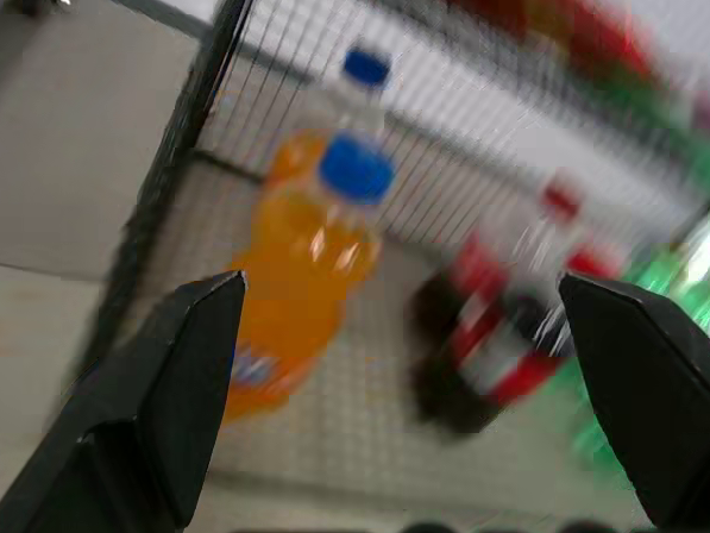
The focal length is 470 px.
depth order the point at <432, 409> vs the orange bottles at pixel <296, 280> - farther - the point at <432, 409>
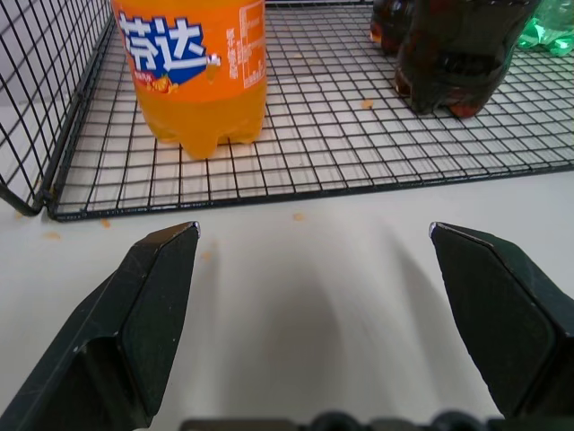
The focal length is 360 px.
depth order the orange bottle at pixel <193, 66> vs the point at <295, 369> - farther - the orange bottle at pixel <193, 66>
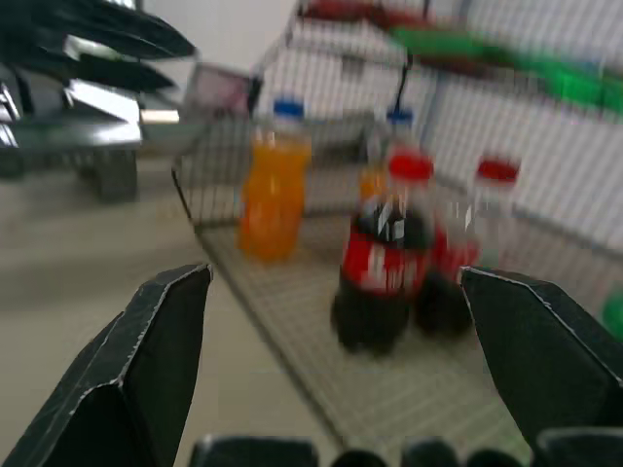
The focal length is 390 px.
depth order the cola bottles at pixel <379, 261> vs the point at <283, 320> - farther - the point at <283, 320>
